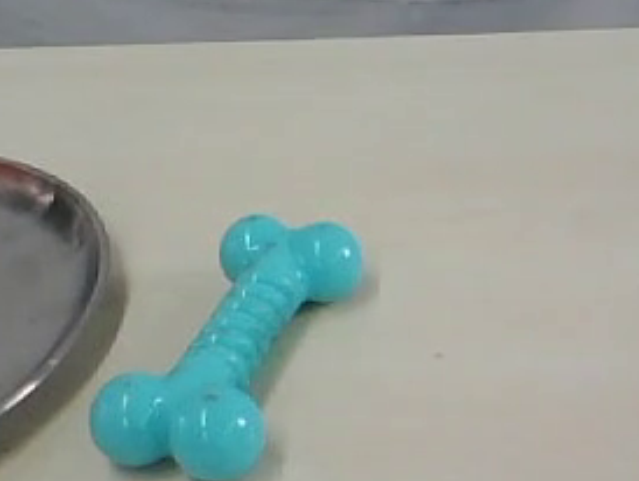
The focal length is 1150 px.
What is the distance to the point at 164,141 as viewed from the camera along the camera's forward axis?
59.7 centimetres

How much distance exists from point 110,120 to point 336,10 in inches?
19.91

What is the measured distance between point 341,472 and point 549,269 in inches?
5.55

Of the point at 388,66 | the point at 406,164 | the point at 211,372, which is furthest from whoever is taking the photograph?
the point at 388,66

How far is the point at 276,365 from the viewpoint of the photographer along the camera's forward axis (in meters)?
0.430

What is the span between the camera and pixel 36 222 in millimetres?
515

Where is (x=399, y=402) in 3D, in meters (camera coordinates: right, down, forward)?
(0.029, 0.058, 0.406)

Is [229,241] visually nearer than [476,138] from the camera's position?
Yes

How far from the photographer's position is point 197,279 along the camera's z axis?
485mm

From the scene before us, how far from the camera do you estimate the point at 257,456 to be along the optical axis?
0.375 meters

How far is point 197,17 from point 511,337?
743 mm

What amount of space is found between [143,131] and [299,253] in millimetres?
191

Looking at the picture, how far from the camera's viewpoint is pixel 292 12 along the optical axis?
109.4 centimetres

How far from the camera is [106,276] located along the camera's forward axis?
0.467 metres

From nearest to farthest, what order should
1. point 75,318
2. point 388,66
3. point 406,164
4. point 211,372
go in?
point 211,372
point 75,318
point 406,164
point 388,66

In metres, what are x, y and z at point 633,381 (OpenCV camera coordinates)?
(0.111, 0.050, 0.404)

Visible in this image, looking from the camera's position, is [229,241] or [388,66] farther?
[388,66]

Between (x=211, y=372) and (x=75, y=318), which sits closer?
(x=211, y=372)

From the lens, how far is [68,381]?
1.424 feet

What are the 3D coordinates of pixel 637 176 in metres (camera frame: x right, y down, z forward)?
(0.146, -0.029, 0.526)

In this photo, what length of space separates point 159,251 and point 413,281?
0.116 m

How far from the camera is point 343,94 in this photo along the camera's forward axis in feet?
2.056

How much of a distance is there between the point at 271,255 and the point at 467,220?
102 mm
